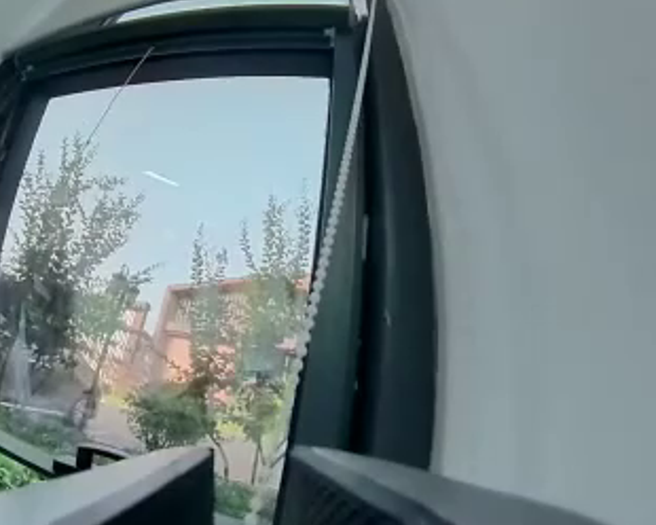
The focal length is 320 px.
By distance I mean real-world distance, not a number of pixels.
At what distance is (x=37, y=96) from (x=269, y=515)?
911 millimetres

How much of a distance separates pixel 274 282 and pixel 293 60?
36.1 centimetres

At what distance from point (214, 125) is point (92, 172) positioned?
0.24 m

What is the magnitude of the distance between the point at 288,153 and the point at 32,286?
1.679 feet

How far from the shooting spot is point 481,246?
0.17 metres

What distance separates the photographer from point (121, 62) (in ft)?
1.49

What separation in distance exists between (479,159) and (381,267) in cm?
10.1

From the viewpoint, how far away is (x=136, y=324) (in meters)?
0.42

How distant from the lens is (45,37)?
393mm

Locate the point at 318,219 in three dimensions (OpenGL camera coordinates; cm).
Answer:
(-1.3, 6.2, -46.1)

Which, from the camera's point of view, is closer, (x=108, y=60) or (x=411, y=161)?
(x=411, y=161)

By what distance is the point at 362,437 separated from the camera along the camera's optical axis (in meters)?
0.20

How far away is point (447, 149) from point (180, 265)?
38.0 centimetres

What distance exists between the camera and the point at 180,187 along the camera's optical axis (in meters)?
0.47

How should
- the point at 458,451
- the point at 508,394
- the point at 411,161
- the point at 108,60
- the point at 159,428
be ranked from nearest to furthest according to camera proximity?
the point at 508,394, the point at 458,451, the point at 411,161, the point at 159,428, the point at 108,60

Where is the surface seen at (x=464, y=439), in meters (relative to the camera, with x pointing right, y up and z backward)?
(0.073, -0.088, -0.150)

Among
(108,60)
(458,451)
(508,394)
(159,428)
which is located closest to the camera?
(508,394)

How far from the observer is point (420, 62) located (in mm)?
303

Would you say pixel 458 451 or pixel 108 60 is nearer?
pixel 458 451

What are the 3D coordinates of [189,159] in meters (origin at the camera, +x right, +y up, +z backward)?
(-0.220, 0.173, -0.480)

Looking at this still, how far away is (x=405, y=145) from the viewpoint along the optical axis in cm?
29.2

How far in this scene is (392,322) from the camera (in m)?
0.21

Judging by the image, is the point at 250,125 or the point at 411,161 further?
the point at 250,125
